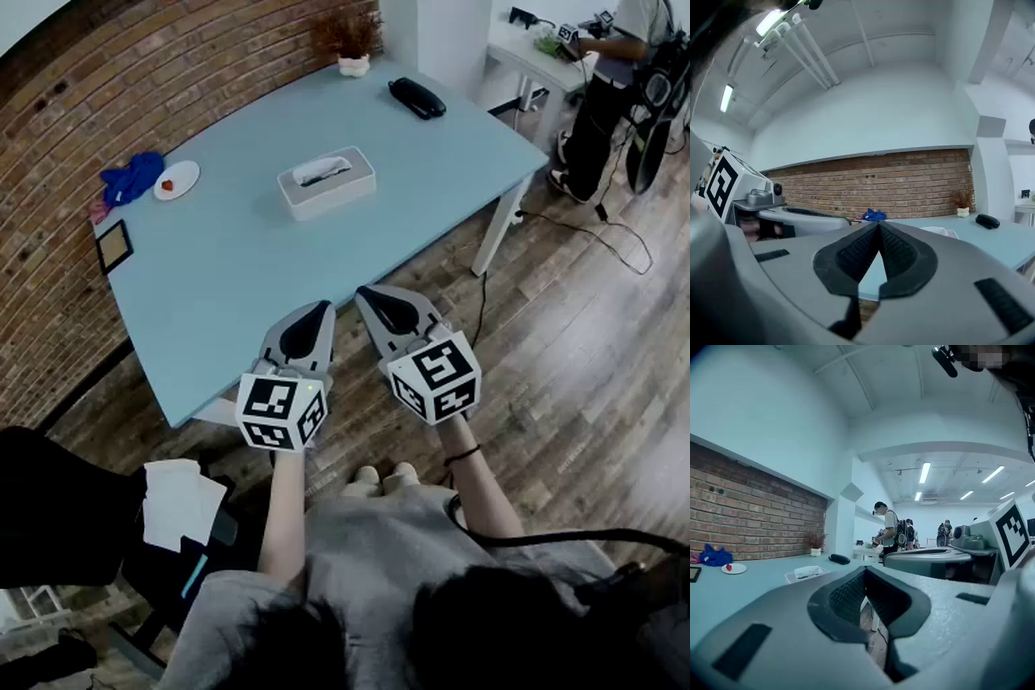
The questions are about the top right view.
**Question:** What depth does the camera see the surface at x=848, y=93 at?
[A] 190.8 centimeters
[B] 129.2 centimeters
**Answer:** [B] 129.2 centimeters

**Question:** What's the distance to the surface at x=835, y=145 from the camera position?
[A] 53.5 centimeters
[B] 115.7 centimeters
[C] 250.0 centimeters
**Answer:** [B] 115.7 centimeters

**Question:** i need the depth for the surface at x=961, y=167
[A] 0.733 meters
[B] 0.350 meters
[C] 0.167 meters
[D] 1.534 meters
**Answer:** [A] 0.733 meters

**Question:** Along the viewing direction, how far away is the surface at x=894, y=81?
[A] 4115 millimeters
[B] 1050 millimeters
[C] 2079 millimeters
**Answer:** [B] 1050 millimeters

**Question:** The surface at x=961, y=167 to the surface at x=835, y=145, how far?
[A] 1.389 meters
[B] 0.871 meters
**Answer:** [A] 1.389 meters

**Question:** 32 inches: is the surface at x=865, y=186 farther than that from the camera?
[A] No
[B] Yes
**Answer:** [B] Yes

